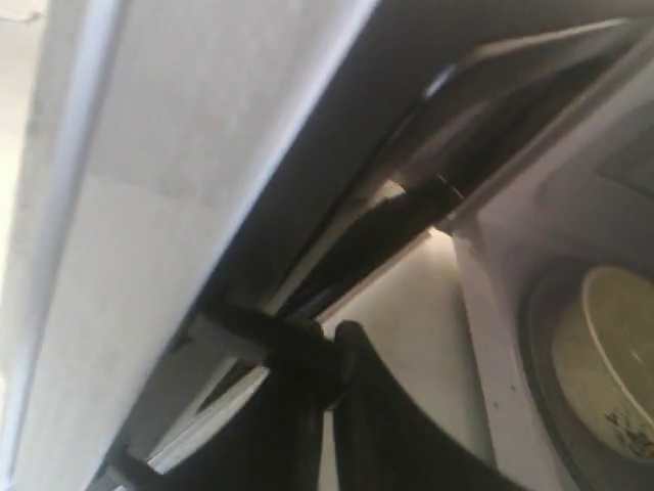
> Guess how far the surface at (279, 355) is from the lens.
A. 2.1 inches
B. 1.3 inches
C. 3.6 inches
C.
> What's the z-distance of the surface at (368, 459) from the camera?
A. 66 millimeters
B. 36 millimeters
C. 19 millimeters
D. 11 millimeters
A.
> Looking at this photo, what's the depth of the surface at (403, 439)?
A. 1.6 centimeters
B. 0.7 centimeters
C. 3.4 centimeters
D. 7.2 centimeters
D.
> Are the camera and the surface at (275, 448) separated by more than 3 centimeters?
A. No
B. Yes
B.
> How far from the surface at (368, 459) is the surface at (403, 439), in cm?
0.8 centimeters
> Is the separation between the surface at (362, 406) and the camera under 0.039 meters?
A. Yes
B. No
B.
